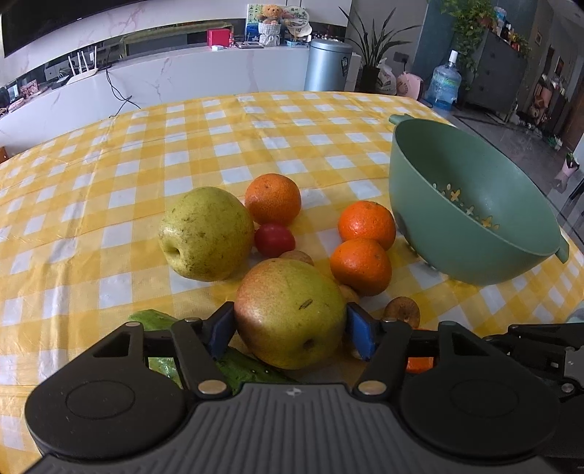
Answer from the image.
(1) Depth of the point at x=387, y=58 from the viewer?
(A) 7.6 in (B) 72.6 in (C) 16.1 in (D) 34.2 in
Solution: B
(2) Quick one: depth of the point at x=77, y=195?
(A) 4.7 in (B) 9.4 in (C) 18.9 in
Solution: B
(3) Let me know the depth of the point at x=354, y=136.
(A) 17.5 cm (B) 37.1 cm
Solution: B
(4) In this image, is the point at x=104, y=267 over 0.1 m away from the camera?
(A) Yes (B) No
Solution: A
